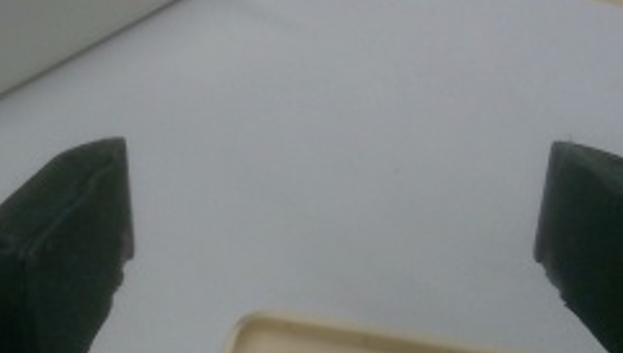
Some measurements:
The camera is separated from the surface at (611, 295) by 82 mm.
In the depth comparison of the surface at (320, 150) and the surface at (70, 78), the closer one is the surface at (320, 150).
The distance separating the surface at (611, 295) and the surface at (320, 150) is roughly 225 mm.
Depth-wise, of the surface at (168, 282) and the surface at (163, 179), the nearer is the surface at (168, 282).
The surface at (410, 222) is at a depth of 264 mm.
